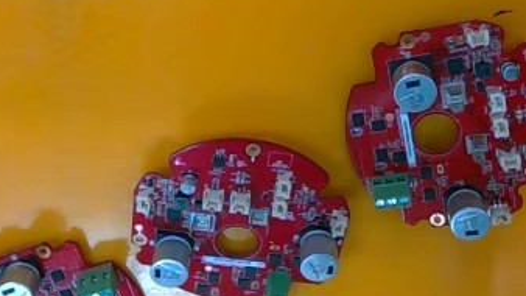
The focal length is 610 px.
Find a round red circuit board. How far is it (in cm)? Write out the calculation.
Location: (268, 201)
Edge pixels: (133, 220), (347, 220)
Apparent span = 347 − 133 = 214 px
Real span ≈ 9.2 cm
Distance from the camera = focal length × real span ÷ apparent span = 610 × 9.2 ÷ 214 = 26.2 cm
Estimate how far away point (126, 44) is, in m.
0.24
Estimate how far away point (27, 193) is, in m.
0.27
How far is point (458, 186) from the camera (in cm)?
26.1
